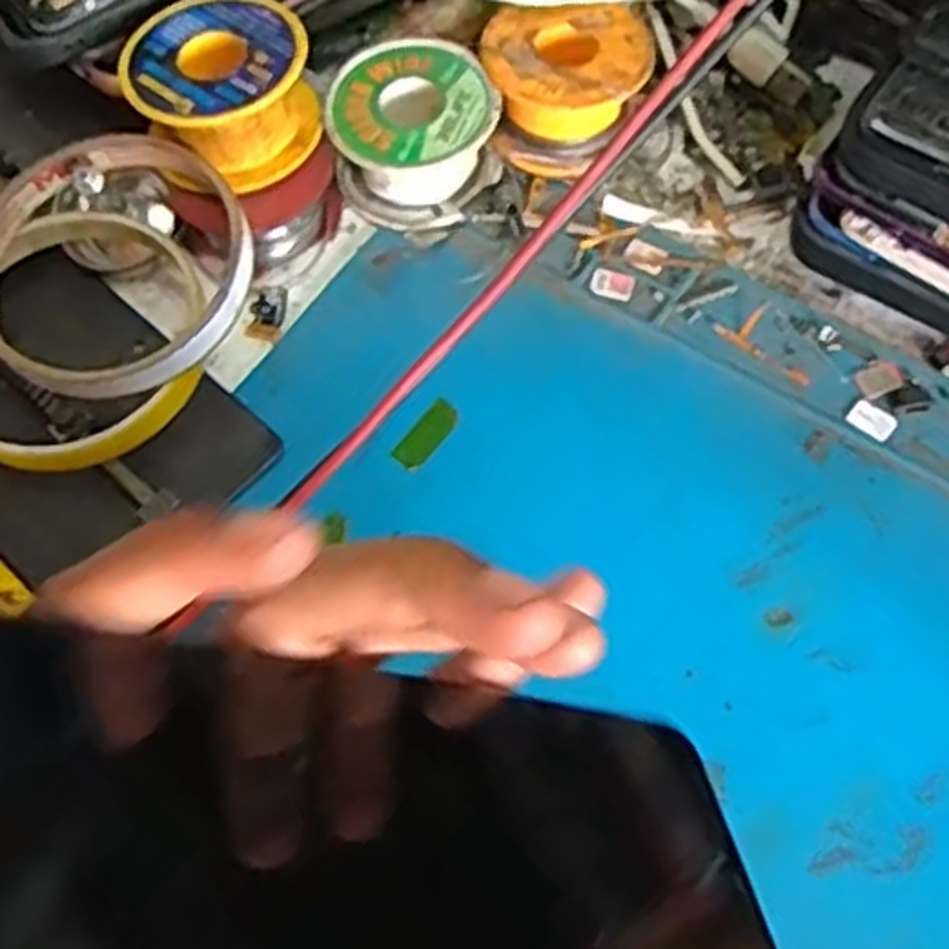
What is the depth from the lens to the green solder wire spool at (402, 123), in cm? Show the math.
Edge pixels: (409, 38), (409, 231)
Physical size parallel to the image plane ≈ 6.2 cm
Size in the image = 231 - 38 = 193 px
Focal length ≈ 1090 px
Depth = focal length × physical size / size in the image = 1090 × 6.2 / 193 = 35.0 cm
